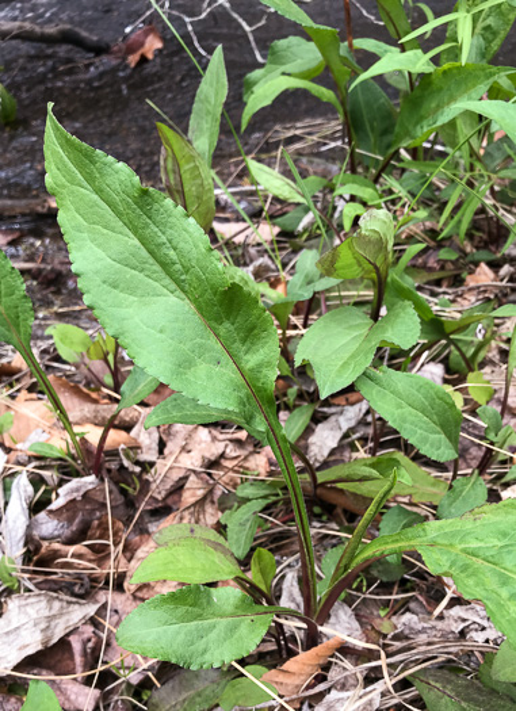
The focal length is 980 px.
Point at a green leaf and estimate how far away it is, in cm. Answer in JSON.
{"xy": [160, 285], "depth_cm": 46.7}
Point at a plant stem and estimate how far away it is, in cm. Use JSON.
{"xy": [298, 513], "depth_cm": 50.1}
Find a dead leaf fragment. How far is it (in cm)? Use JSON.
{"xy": [301, 668], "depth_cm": 51.0}
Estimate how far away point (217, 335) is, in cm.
47.7
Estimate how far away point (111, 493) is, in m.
0.635
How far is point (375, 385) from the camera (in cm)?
53.6
